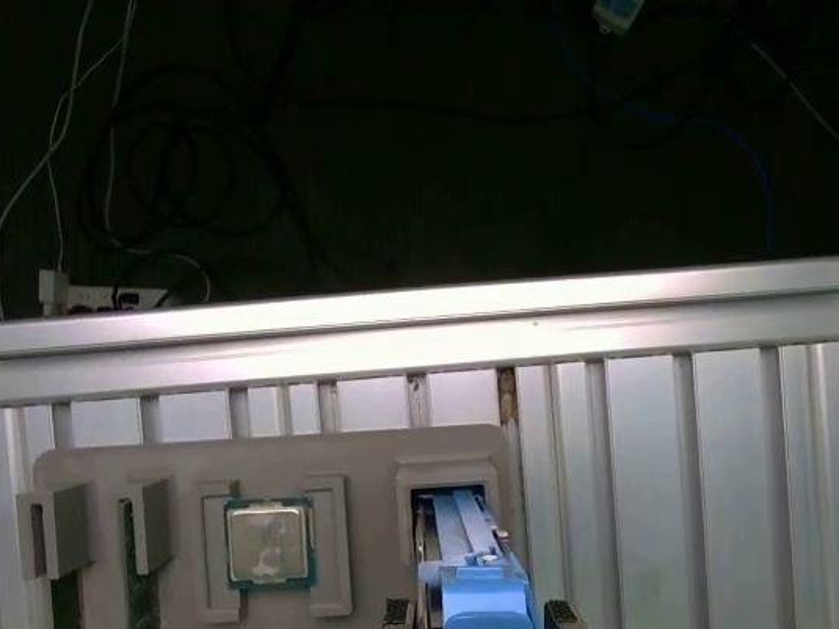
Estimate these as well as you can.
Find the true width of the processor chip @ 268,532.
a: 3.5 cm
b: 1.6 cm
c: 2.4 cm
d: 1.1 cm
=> a
